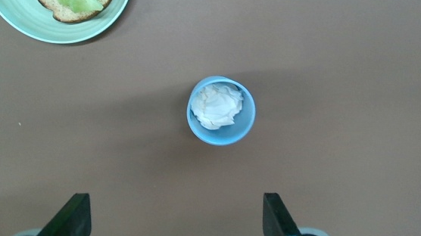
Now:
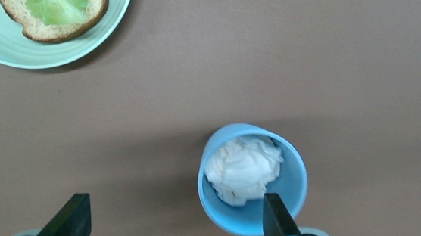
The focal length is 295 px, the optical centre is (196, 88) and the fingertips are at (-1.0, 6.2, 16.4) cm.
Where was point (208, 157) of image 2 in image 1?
[193, 98]
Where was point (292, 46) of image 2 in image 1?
[253, 18]
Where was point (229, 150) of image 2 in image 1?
[208, 95]
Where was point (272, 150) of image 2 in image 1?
[235, 92]
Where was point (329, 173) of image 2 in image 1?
[280, 109]
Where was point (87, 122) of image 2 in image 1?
[105, 81]
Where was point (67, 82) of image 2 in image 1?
[88, 51]
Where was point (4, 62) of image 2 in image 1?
[42, 39]
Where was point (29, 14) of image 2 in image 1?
[56, 2]
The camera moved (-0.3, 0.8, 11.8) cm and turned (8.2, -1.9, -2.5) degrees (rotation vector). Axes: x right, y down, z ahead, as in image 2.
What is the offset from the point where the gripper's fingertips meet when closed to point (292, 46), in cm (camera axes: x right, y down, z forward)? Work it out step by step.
Same point in image 1: (253, 18)
Lens distortion: small
Corrected for the turn = (253, 18) rotated by (-8.2, 1.9, 2.5) degrees = (264, 64)
Parallax in x = 264 - 292 = -28 px
Pixels from centre = 264 - 196 = 68 px
Depth = (focal length × move right - pixels from centre × move ahead) / parallax = (295 × (-0.3) - 68 × 11.8) / (-28) = (-88.5 - 802.4) / (-28) = -890.9 / (-28) = 31.8 cm
Right of the camera ≈ 10.5 cm
Down from the camera ≈ -4.6 cm
Offset = (right, down, depth) - fingertips = (10.5, -4.6, 31.8) - (-1.0, 6.2, 16.4) = (11.5, -10.8, 15.4) cm
If I closed now, would that point be between the fingertips? no
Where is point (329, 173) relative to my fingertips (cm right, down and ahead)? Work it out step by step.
Same point in image 1: (280, 109)
Lens distortion: small
Corrected for the turn = (280, 109) rotated by (-8.2, 1.9, 2.5) degrees = (291, 157)
Parallax in x = 291 - 329 = -38 px
Pixels from centre = 291 - 196 = 95 px
Depth = (focal length × move right - pixels from centre × move ahead) / parallax = (295 × (-0.3) - 95 × 11.8) / (-38) = (-88.5 - 1121) / (-38) = -1209.5 / (-38) = 31.8 cm
Right of the camera ≈ 14.6 cm
Down from the camera ≈ 9.2 cm
Offset = (right, down, depth) - fingertips = (14.6, 9.2, 31.8) - (-1.0, 6.2, 16.4) = (15.6, 3.0, 15.4) cm
If I closed now, would that point be between the fingertips? no
